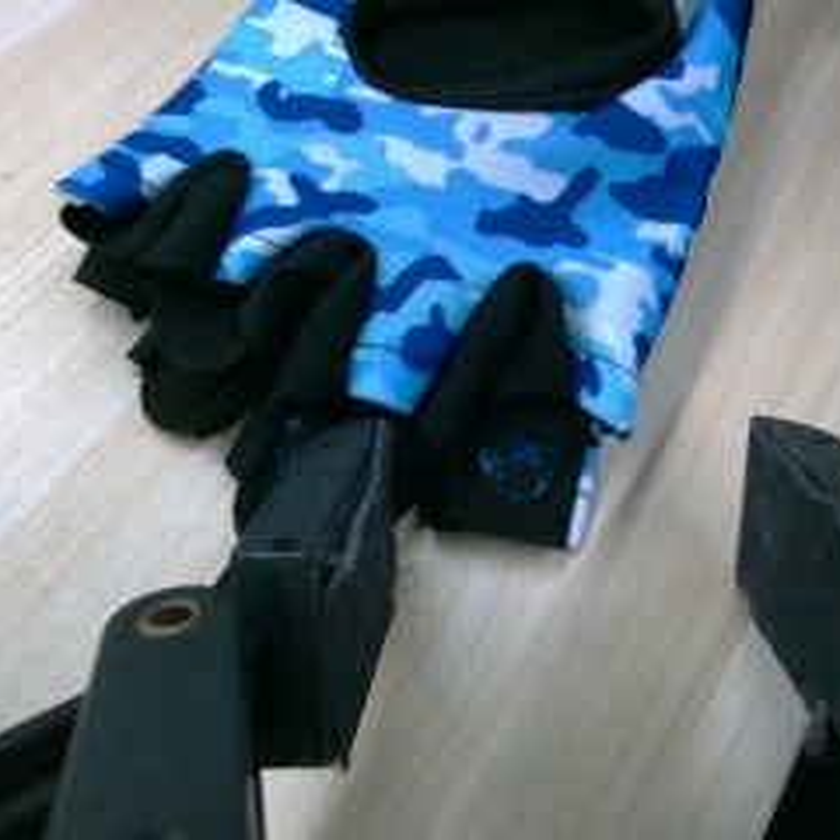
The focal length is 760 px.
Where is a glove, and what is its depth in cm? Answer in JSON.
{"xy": [491, 134], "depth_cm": 11.3}
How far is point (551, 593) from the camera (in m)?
0.11
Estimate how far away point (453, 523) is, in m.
0.11
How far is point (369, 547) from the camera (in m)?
0.08
